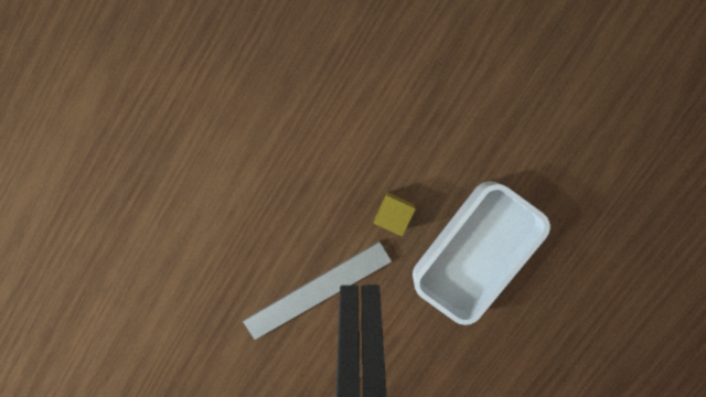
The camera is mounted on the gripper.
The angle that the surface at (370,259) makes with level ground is 0 degrees.
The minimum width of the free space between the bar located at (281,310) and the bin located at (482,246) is 20 millimetres.
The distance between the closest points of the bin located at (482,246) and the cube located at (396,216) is 27 millimetres.
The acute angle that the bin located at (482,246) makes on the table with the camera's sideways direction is 54 degrees.
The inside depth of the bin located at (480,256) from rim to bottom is 21 millimetres.
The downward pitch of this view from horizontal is 81 degrees.
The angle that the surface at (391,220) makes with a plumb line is 90 degrees.
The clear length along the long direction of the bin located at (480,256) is 99 millimetres.
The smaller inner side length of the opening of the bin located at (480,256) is 51 millimetres.
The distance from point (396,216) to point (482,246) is 78 millimetres.
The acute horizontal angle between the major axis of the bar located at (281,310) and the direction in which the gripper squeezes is 31 degrees.
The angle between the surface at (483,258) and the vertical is 90 degrees.
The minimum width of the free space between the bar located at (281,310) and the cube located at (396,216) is 15 millimetres.
